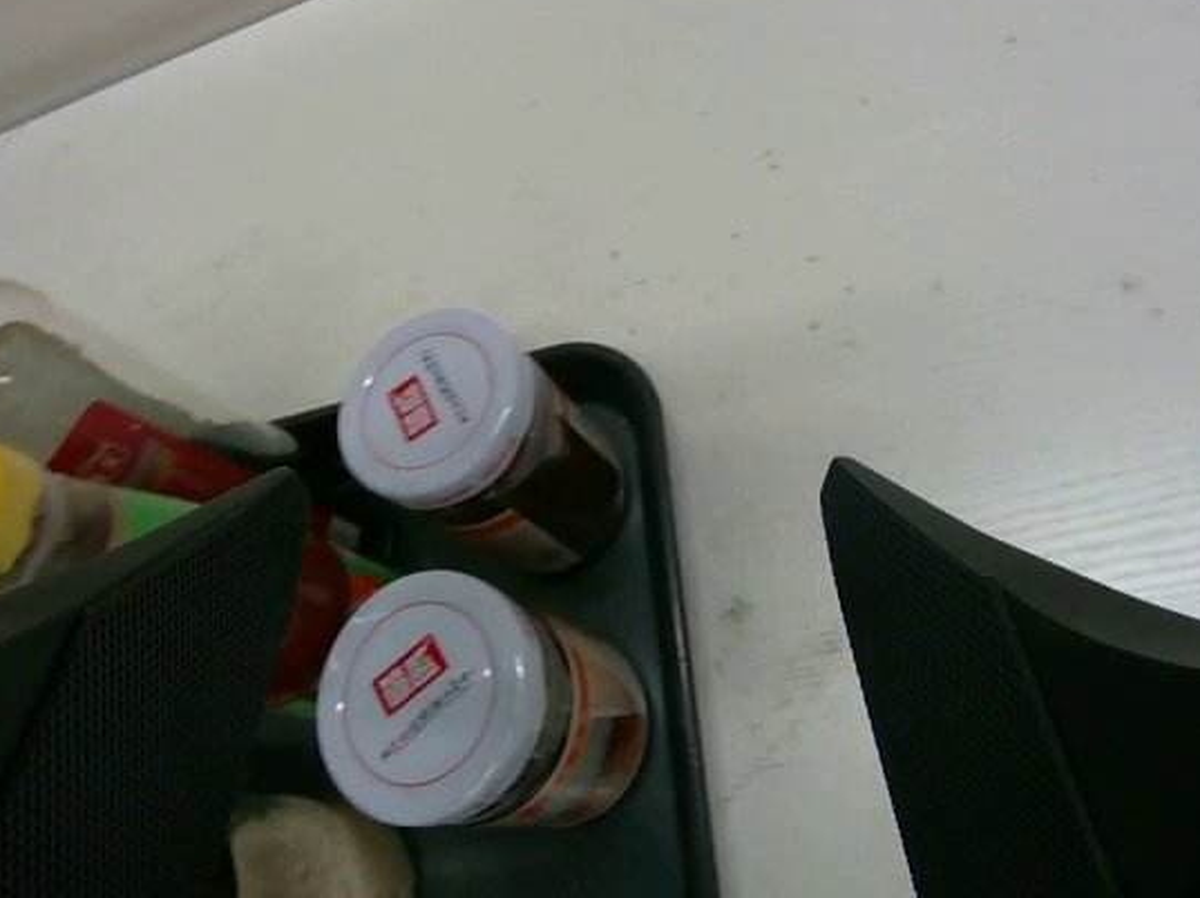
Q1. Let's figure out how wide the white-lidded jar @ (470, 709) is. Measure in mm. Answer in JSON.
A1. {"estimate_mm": 58}

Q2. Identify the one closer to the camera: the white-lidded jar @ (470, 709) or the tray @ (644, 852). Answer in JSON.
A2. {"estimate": "white-lidded jar"}

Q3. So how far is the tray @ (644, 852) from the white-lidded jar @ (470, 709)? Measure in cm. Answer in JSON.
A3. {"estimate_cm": 9.9}

